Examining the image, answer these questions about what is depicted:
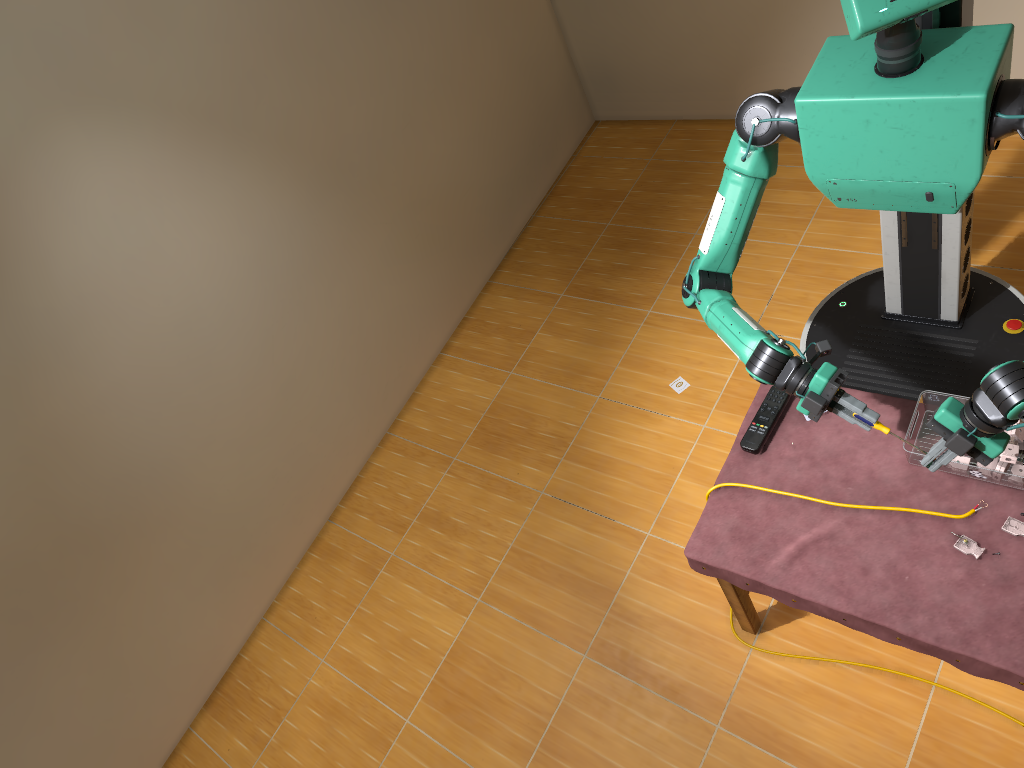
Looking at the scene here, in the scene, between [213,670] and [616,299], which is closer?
[213,670]

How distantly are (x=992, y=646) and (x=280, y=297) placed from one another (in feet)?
6.956

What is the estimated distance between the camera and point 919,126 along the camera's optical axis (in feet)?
4.448

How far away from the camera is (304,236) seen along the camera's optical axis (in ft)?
8.300

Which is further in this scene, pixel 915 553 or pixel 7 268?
pixel 7 268

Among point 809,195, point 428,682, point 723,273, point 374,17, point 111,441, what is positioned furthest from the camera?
point 809,195

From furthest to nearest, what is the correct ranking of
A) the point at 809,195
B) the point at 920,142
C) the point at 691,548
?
the point at 809,195 > the point at 691,548 > the point at 920,142

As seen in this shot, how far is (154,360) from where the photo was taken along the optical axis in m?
2.208

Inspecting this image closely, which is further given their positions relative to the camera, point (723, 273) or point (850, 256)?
point (850, 256)

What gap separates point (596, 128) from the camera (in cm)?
367.7

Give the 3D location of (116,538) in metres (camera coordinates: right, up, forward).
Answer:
(-1.156, -0.452, 2.223)

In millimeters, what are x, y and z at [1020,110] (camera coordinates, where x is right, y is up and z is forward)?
(855, 460, 1279)

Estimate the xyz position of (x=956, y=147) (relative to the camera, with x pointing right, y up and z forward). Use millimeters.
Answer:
(791, 421, 1353)

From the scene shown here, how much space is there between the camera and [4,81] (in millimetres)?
1789

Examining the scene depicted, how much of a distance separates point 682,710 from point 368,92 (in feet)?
7.123

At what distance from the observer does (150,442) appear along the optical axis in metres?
2.248

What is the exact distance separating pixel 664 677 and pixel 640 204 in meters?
1.949

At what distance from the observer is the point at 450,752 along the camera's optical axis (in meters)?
2.142

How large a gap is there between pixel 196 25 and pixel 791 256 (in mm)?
2042

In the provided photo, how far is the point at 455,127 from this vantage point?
2.981 meters

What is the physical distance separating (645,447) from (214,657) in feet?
5.300

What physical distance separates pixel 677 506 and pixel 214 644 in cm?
161.0

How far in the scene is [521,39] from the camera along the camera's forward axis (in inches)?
125.32
